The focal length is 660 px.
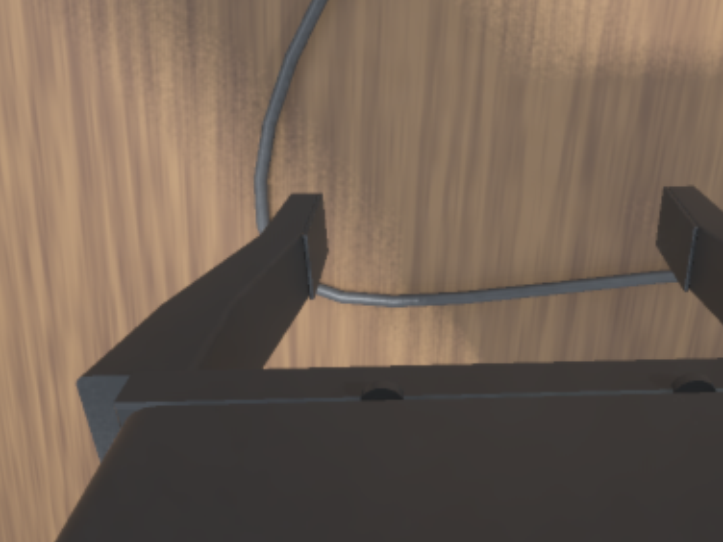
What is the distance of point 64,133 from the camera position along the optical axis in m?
0.207

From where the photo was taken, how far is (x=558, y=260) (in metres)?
0.200

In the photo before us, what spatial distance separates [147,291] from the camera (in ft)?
0.742

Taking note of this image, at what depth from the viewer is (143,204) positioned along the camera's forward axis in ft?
0.699

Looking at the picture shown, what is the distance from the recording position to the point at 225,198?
208mm

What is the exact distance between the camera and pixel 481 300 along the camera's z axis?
0.205 m

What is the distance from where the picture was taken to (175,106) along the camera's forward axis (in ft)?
0.649

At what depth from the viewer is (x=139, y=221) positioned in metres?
0.216
